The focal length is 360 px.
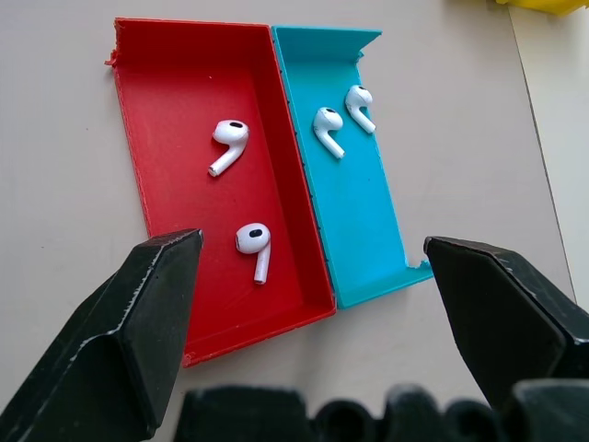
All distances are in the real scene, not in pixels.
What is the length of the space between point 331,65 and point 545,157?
21.2 cm

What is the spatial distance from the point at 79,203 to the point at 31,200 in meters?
0.018

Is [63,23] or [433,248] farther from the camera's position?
[63,23]

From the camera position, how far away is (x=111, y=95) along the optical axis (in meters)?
0.177

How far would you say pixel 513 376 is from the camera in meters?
0.069

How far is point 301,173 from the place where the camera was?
180 millimetres

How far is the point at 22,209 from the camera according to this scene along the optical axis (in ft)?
0.509

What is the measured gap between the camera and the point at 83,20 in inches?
6.97

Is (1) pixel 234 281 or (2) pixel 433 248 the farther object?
(1) pixel 234 281

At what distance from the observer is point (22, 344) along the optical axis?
14.8 centimetres

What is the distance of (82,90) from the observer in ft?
0.564

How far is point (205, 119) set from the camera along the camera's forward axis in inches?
7.55

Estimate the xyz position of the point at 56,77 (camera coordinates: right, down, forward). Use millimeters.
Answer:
(-108, -66, 168)

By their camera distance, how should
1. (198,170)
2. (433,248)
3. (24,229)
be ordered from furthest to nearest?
(198,170)
(24,229)
(433,248)

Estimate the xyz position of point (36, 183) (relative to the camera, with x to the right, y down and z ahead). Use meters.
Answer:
(-0.111, -0.016, 0.158)

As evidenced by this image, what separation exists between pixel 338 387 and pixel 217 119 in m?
0.158

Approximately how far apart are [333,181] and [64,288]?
0.482ft

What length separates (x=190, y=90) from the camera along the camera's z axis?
0.191 metres

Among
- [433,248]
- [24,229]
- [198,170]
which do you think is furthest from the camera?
[198,170]

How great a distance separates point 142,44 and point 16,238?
0.102 m

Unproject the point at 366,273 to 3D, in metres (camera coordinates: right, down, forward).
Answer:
(0.045, 0.031, 0.214)

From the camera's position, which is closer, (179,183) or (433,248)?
(433,248)

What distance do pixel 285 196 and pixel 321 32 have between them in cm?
9.3
